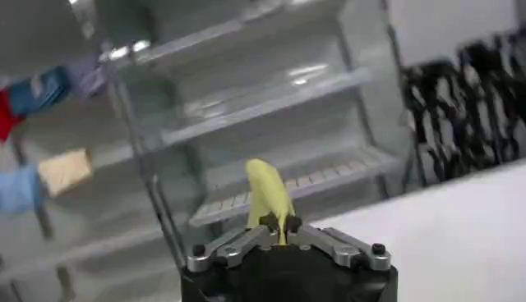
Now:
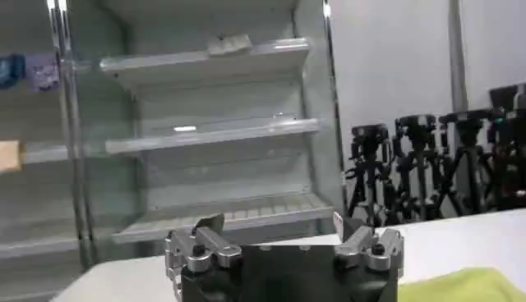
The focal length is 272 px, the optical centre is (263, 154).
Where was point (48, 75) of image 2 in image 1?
[94, 79]
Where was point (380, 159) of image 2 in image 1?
[443, 95]
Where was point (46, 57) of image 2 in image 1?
[88, 60]
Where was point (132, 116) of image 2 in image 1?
[174, 102]
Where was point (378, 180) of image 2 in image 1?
[442, 120]
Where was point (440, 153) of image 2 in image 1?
[511, 77]
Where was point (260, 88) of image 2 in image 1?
[295, 45]
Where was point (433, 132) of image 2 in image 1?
[501, 55]
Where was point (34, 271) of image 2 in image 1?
[124, 257]
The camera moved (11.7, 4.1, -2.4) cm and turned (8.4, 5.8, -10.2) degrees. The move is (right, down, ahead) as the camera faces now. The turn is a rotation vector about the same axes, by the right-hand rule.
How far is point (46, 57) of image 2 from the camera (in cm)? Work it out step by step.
In image 1: (88, 60)
Lens distortion: small
With the camera's turn undone = (88, 60) rotated by (-8.4, -5.8, 10.2) degrees = (73, 66)
Parallax in x = 73 − 46 = 27 px
Pixels from centre = 73 − 263 = -190 px
Depth = (focal length × move right − pixels from centre × move ahead) ÷ parallax = (272 × 11.7 − (-190) × (-2.4)) ÷ 27 = (3182.4 − 456) ÷ 27 = 2726.4 ÷ 27 = 101.0 cm
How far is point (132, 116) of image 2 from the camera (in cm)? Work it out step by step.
In image 1: (174, 102)
Lens distortion: small
With the camera's turn undone = (174, 102) rotated by (-8.4, -5.8, 10.2) degrees = (152, 124)
Parallax in x = 152 − 132 = 20 px
Pixels from centre = 152 − 263 = -111 px
Depth = (focal length × move right − pixels from centre × move ahead) ÷ parallax = (272 × 11.7 − (-111) × (-2.4)) ÷ 20 = (3182.4 − 266.4) ÷ 20 = 2916 ÷ 20 = 145.8 cm
